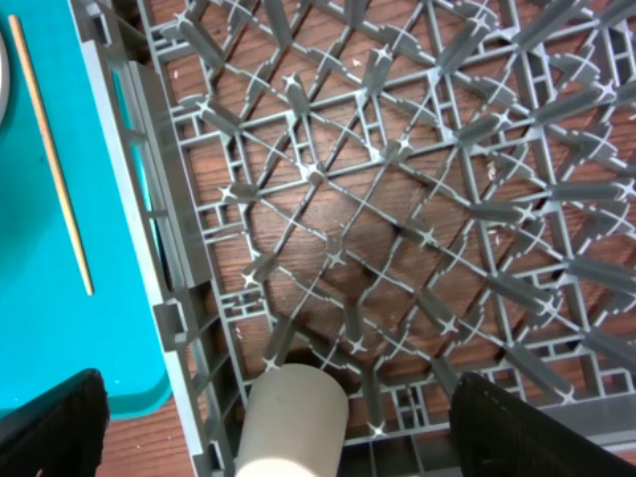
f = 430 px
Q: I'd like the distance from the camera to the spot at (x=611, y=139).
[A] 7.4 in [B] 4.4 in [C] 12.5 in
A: C
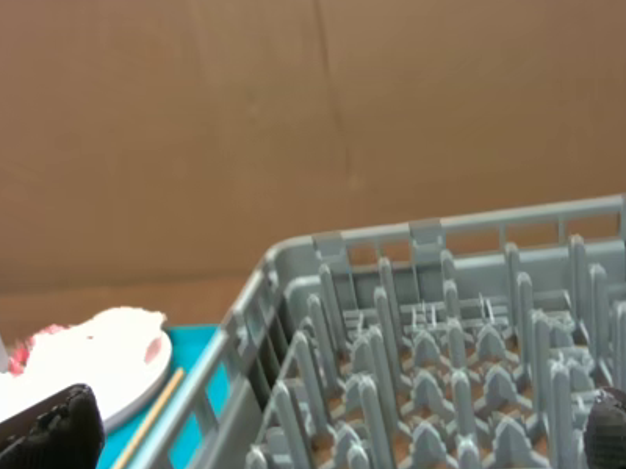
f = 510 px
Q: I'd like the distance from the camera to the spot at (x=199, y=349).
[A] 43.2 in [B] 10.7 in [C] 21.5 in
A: C
